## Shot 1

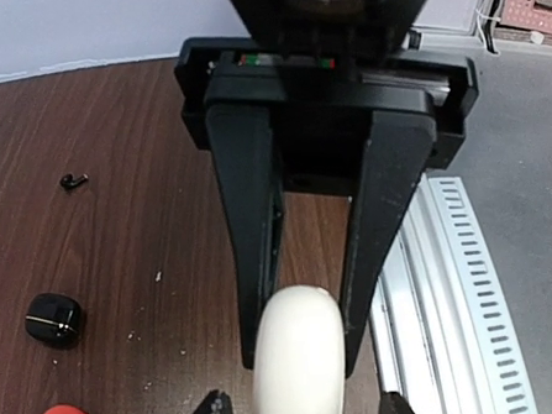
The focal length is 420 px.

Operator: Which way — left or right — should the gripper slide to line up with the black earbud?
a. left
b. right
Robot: a
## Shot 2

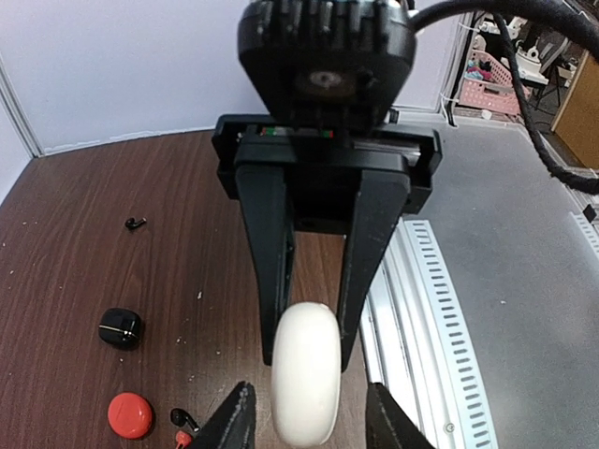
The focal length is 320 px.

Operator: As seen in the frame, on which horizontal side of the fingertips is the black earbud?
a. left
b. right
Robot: a
